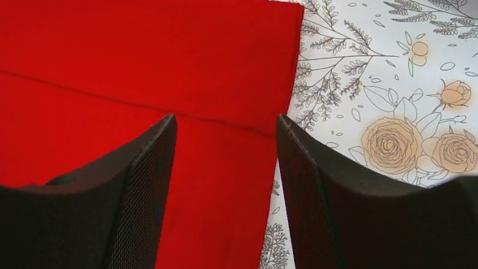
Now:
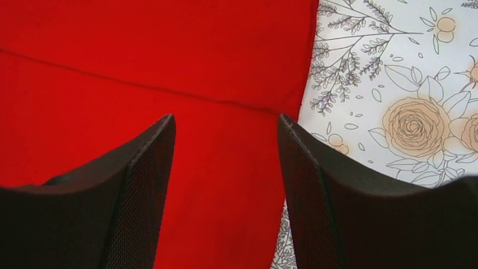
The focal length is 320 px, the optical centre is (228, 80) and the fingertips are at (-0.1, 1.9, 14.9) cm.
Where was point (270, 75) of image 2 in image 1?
[255, 93]
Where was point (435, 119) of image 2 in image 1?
[409, 139]
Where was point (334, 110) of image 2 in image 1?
[316, 128]
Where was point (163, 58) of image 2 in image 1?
[144, 74]
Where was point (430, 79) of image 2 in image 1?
[405, 100]
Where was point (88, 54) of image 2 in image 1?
[64, 67]
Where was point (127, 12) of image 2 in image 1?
[105, 24]
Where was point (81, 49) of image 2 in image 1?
[55, 61]
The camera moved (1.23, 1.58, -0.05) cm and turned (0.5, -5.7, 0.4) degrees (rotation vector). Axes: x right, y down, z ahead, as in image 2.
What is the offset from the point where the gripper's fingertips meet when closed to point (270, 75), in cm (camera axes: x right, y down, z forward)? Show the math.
In image 1: (255, 93)
Lens distortion: small
With the camera's turn undone = (255, 93) rotated by (-0.5, 5.7, -0.4) degrees = (288, 96)
Parallax in y = 96 - 75 = 21 px
Pixels from centre = 96 - 80 = 16 px
Depth = (focal length * move down - pixels from centre * move ahead) / parallax = (320 * 1.58 - 16 * (-0.05)) / 21 = (505.6 - (-0.8)) / 21 = 506.4 / 21 = 24.1 cm
Right of the camera = (x - centre x) * depth / focal length = (270 - 228) * 24.1 / 320 = 3.2 cm
Down from the camera = (y - centre y) * depth / focal length = (75 - 80) * 24.1 / 320 = -0.4 cm
From the fingertips = (right, down, depth) - fingertips = (3.2, -0.4, 24.1) - (-0.1, 1.9, 14.9) = (3.3, -2.3, 9.2) cm
Between the fingers? no
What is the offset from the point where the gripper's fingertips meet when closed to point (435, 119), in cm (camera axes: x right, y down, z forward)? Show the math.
In image 1: (409, 139)
Lens distortion: small
With the camera's turn undone = (409, 139) rotated by (-0.5, 5.7, -0.4) degrees = (455, 144)
Parallax in y = 144 - 119 = 25 px
Pixels from centre = 144 - 80 = 64 px
Depth = (focal length * move down - pixels from centre * move ahead) / parallax = (320 * 1.58 - 64 * (-0.05)) / 25 = (505.6 - (-3.2)) / 25 = 508.8 / 25 = 20.4 cm
Right of the camera ~ 13.4 cm
Down from the camera ~ 2.5 cm
From the fingertips = (right, down, depth) - fingertips = (13.4, 2.5, 20.4) - (-0.1, 1.9, 14.9) = (13.5, 0.6, 5.5) cm
Between the fingers? no
